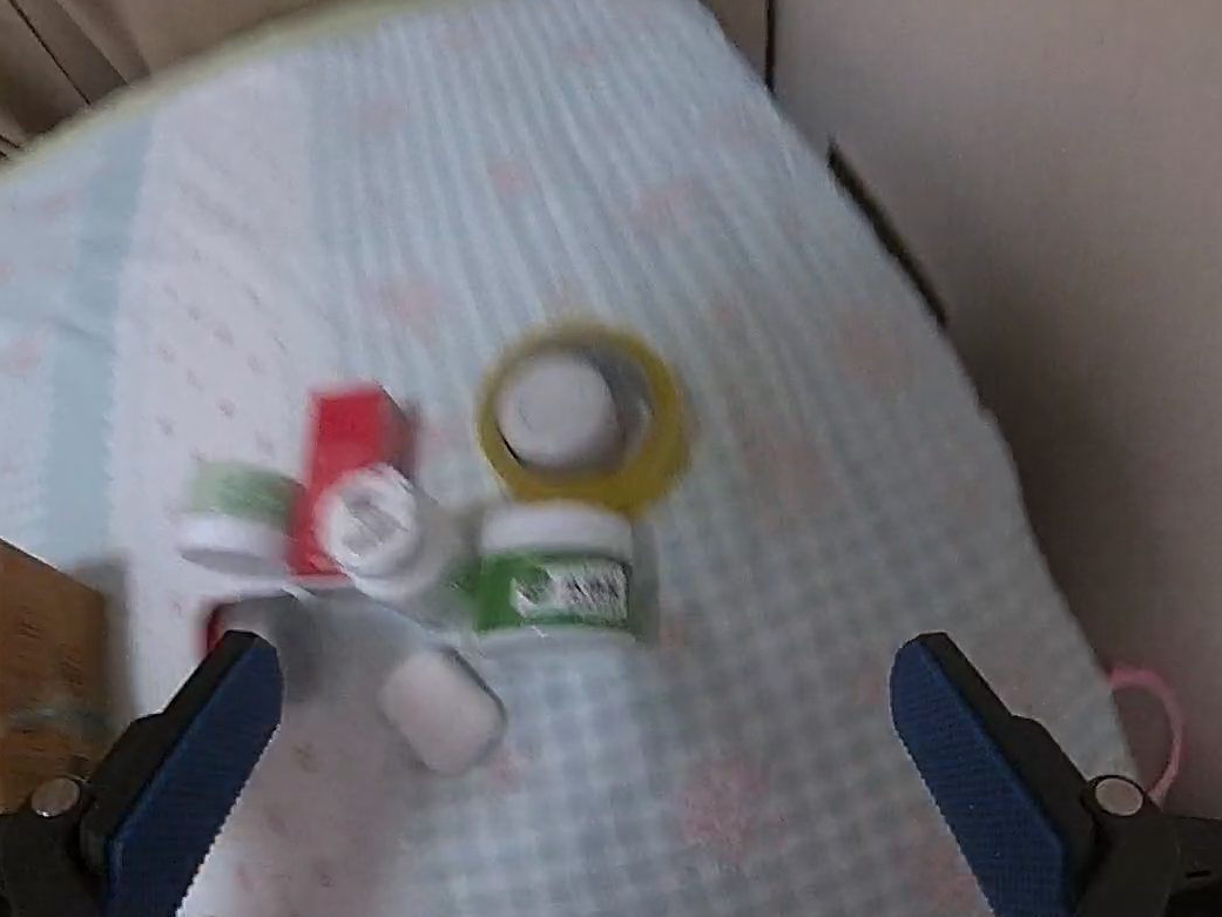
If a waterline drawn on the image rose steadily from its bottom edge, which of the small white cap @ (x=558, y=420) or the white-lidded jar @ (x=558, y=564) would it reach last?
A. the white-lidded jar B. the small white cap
B
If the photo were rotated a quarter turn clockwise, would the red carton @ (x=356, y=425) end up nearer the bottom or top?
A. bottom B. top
B
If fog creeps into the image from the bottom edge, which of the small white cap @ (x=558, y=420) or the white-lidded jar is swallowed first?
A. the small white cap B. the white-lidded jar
B
